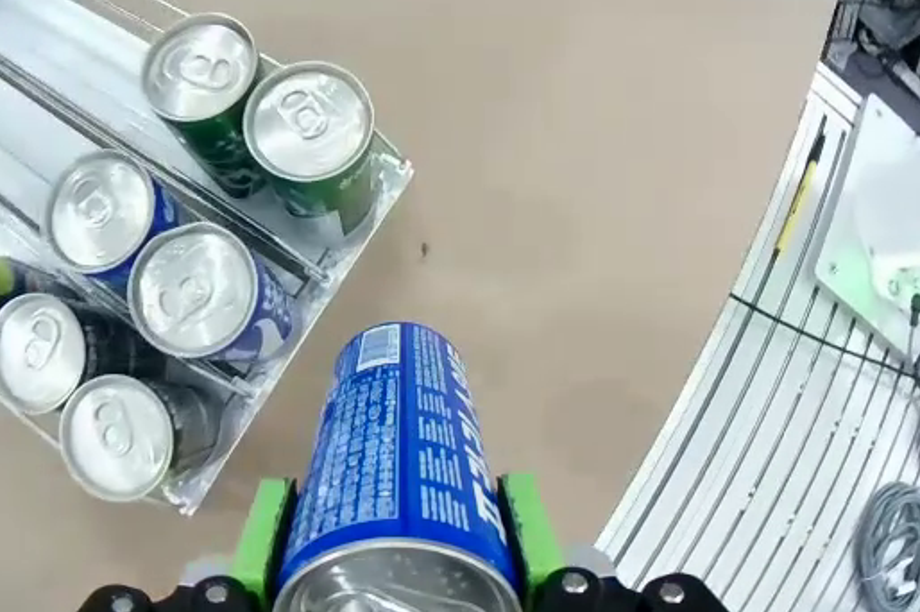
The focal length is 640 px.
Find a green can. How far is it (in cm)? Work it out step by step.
Pixel: (308, 124)
Opposite edges: (270, 180), (373, 118)
Span in the image = √((373 − 270)² + (180 − 118)²) = 120 px
Real span ≈ 4.8 cm
Distance = focal length × real span / span in the image = 640 × 4.8 / 120 = 25.6 cm
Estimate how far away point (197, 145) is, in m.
0.276
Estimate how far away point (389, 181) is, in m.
0.385
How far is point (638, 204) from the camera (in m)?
0.397
